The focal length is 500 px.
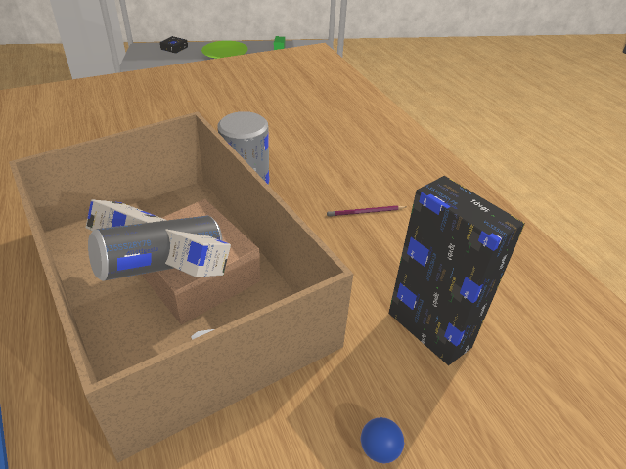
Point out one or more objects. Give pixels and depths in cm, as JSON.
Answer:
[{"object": "ball", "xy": [382, 440], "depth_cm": 45.6}, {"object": "pencil", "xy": [364, 210], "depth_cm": 75.1}, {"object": "box", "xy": [451, 266], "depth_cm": 49.5}, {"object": "can", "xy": [141, 245], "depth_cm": 49.5}]

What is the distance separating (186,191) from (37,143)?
1.056 feet

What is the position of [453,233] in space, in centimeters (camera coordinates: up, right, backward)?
(0.1, 12.9, -47.5)

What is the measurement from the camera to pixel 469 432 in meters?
0.507

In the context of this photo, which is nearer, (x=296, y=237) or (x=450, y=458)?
(x=450, y=458)

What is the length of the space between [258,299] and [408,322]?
0.180m

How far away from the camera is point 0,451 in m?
0.449

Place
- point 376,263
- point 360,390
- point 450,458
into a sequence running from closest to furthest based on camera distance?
point 450,458 → point 360,390 → point 376,263

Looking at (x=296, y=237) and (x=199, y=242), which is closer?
(x=199, y=242)

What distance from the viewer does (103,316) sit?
0.585 metres

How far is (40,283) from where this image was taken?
2.039 ft

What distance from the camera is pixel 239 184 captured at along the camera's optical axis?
2.175 feet

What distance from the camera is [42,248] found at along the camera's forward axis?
1.641 ft

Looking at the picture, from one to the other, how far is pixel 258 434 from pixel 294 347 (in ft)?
0.299

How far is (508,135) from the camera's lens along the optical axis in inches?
84.28

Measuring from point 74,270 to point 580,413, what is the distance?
0.607 meters

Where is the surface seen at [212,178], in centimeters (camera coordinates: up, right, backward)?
(8.5, -15.2, -75.2)

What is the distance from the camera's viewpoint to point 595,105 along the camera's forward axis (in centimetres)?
236.9
